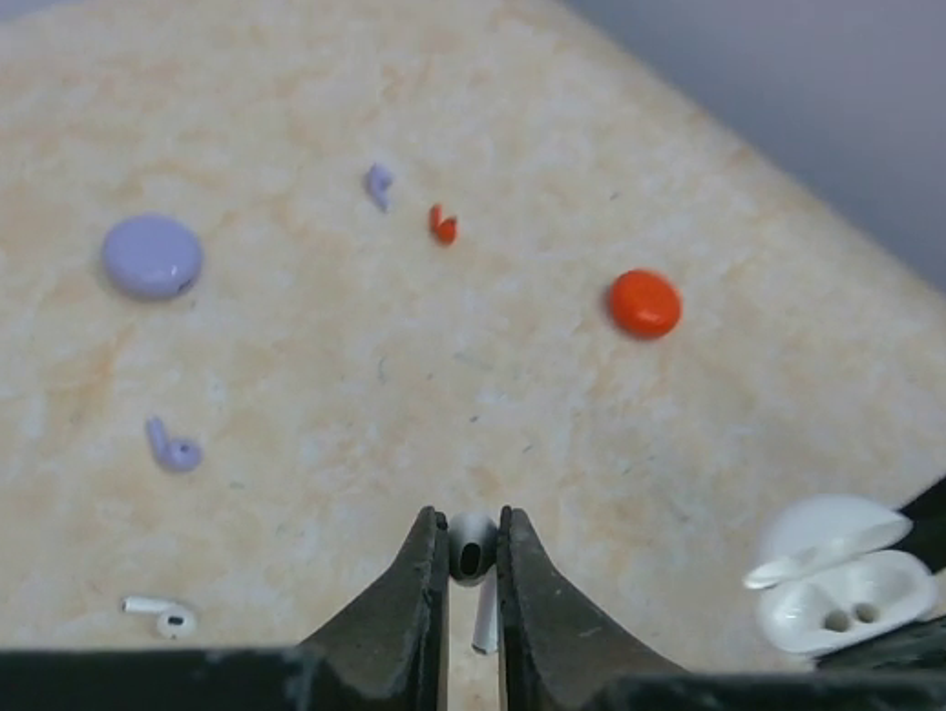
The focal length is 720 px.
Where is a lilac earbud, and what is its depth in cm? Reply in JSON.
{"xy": [178, 454], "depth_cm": 33.6}
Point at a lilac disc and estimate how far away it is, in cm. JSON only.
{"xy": [154, 256], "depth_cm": 37.4}
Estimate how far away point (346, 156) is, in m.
0.475
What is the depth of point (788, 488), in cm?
44.3
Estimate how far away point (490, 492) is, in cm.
38.3
